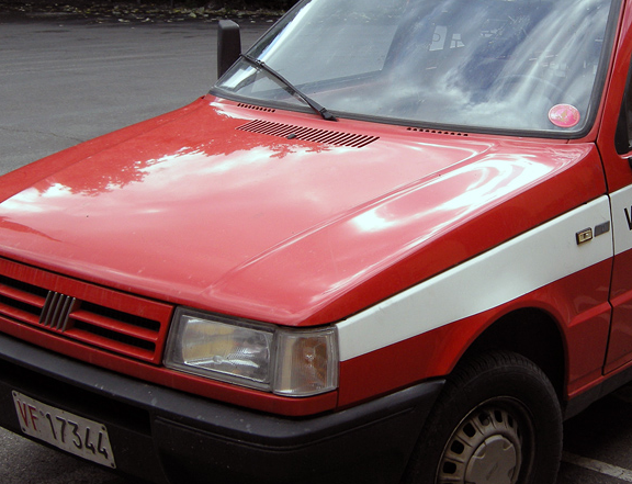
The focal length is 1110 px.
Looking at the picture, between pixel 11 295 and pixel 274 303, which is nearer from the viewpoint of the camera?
pixel 274 303

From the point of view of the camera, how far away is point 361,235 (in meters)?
3.01

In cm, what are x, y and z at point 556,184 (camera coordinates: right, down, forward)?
(74, -18, 336)

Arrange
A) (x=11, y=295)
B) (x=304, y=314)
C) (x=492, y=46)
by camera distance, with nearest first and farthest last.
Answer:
(x=304, y=314) < (x=11, y=295) < (x=492, y=46)

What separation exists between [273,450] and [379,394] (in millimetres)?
321

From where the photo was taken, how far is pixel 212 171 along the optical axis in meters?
3.53

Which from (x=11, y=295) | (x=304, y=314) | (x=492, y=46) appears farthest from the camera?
(x=492, y=46)

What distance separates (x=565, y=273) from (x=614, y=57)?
82 centimetres

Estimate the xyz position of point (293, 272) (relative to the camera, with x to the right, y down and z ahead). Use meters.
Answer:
(-0.06, 0.08, 2.86)

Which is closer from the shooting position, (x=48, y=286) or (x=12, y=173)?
(x=48, y=286)

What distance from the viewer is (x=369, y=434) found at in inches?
111

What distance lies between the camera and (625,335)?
3779 mm

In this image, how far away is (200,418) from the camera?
2.82 meters

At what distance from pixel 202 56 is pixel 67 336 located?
1429 centimetres

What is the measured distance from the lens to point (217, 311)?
110 inches

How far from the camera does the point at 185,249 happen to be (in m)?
3.03

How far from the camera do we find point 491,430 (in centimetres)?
325

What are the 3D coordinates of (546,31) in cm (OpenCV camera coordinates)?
(81, -74, 383)

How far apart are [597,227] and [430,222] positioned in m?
0.73

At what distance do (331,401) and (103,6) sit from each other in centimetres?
2557

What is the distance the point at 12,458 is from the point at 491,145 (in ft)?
6.82

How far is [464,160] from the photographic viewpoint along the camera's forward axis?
3472 millimetres
